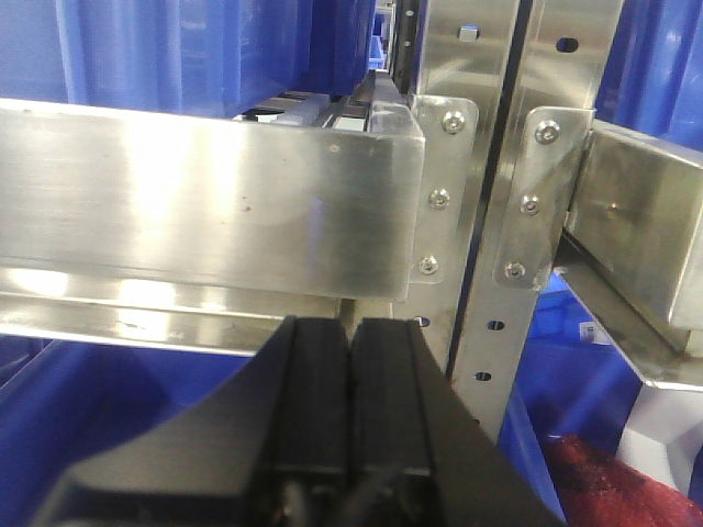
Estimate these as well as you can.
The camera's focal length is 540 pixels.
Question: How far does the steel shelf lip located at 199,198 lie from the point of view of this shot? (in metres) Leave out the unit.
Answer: 0.20

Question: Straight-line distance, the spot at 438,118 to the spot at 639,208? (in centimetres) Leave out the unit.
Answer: 11

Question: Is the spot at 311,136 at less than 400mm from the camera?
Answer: Yes

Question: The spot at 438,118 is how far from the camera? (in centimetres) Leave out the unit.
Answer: 31

